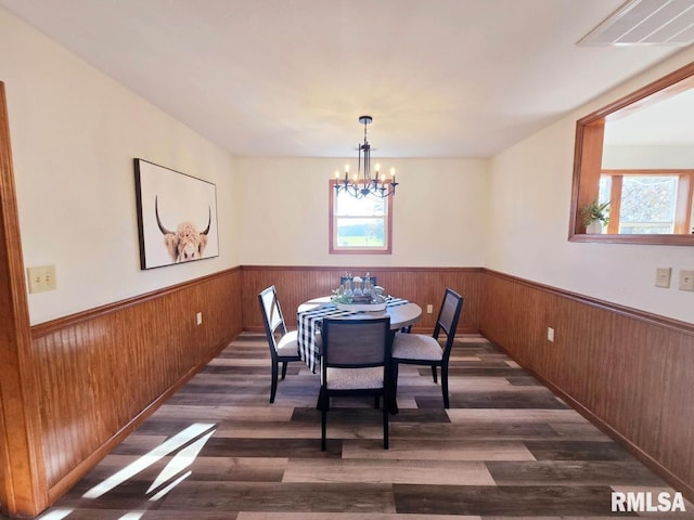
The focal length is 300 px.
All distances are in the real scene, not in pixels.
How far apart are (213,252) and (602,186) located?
4.44 m

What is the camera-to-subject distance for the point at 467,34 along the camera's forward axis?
146 cm

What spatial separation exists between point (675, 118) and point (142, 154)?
14.3 feet

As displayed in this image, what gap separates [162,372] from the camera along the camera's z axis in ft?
7.86

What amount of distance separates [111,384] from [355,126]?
2.68 metres

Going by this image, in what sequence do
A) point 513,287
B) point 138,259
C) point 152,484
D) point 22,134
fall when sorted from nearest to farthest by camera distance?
1. point 22,134
2. point 152,484
3. point 138,259
4. point 513,287

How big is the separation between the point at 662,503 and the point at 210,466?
245 cm

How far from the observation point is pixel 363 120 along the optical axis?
2.48 metres

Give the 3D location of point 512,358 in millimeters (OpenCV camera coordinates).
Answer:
(1810, 1074, 3246)

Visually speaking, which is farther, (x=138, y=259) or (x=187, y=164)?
(x=187, y=164)

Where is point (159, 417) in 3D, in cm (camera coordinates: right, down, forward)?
(-140, 118, 222)

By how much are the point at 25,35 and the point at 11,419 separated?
1815mm

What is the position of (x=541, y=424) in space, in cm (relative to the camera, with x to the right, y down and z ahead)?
(141, 119, 215)

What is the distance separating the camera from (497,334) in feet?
11.9

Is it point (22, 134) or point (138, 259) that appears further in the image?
point (138, 259)

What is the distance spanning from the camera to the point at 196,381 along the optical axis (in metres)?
2.73

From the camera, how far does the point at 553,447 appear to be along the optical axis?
1.91 meters

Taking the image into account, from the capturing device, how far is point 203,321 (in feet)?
10.1

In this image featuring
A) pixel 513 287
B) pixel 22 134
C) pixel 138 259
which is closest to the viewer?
pixel 22 134

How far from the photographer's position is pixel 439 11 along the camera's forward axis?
131 cm

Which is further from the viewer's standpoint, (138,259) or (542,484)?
(138,259)

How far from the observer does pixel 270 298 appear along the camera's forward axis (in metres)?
2.62

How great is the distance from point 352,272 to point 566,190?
244cm
